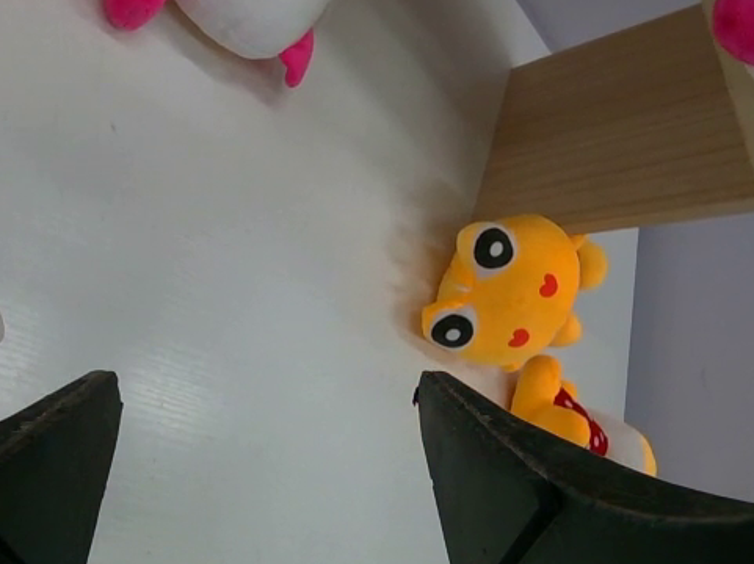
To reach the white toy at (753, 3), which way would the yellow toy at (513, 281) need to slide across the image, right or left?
right
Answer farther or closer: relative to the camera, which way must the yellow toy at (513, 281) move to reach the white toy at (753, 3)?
closer
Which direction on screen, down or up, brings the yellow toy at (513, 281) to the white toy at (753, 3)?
up
